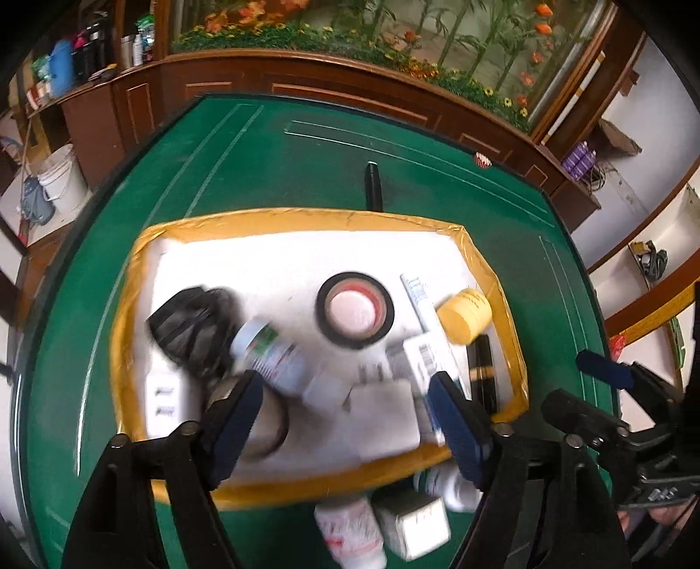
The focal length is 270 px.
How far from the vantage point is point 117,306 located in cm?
17.1

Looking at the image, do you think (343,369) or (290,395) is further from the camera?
(343,369)

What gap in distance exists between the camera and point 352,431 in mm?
158

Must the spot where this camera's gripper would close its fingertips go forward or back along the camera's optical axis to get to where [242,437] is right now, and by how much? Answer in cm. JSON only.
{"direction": "back", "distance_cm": 4.7}

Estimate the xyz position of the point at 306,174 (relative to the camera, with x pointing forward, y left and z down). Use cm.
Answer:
(29.6, 4.8, -15.3)

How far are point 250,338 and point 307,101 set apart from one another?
0.459 m

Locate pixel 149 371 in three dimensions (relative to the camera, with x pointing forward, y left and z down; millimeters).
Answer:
(153, 143, 51)

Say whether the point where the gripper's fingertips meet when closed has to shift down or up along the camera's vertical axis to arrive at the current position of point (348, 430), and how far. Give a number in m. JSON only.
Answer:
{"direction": "down", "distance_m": 0.048}

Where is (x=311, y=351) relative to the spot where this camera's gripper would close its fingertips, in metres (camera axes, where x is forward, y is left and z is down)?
(0.064, 0.025, 0.002)

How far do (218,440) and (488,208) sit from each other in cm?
44.9

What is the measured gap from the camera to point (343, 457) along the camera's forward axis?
0.538ft

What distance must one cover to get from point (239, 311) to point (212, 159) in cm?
22.2

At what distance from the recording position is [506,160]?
106.8 centimetres

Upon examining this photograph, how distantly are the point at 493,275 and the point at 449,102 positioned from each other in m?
1.082

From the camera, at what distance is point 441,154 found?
420mm

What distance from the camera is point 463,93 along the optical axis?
0.827 meters

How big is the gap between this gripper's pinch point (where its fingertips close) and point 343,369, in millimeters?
65

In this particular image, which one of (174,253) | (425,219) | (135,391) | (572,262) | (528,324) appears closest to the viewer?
(135,391)

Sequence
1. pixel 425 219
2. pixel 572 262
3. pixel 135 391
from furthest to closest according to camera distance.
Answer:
1. pixel 572 262
2. pixel 425 219
3. pixel 135 391

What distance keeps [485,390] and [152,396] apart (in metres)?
0.241

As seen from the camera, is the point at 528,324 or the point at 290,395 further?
the point at 528,324

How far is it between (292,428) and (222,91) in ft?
1.911

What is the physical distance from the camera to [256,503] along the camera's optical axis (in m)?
0.105

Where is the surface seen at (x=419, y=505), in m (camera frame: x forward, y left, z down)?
(0.124, -0.045, 0.124)

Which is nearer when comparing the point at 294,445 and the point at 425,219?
the point at 294,445

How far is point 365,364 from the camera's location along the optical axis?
0.199 meters

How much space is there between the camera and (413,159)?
0.378 m
